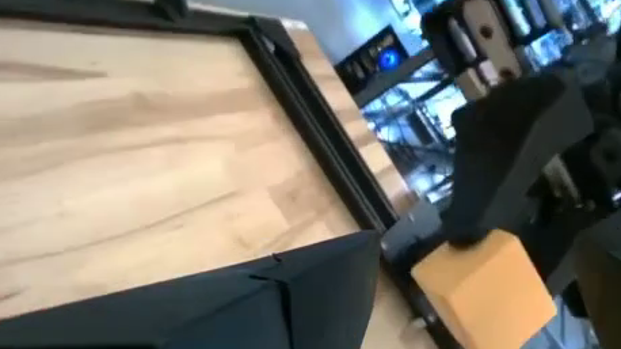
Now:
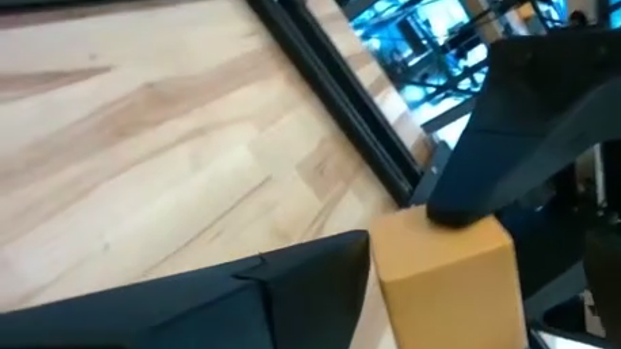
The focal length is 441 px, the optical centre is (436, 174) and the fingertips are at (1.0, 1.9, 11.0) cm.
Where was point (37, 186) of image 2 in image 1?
[15, 150]
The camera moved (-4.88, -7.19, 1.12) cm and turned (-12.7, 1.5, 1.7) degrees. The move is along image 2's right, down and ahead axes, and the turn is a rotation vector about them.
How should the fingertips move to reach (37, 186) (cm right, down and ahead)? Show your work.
Same point in image 1: (15, 150)
Lens distortion: small
With the camera's turn undone = (15, 150) rotated by (12.7, -1.5, -1.7) degrees = (-25, 61)
Shift in y = 61 - 186 = -125 px
Pixels from centre = 61 - 174 = -113 px
Depth = (focal length * move down - pixels from centre * move ahead) / shift = (441 * (-7.19) - (-113) * 1.12) / (-125) = (-3170.79 - (-126.56)) / (-125) = -3044.23 / (-125) = 24.4 cm
Right of the camera: about -22.4 cm
Down from the camera: about 0.7 cm
Offset = (right, down, depth) - fingertips = (-22.4, 0.7, 24.4) - (1.0, 1.9, 11.0) = (-23.4, -1.2, 13.4) cm
Is that point where the fingertips would close? no
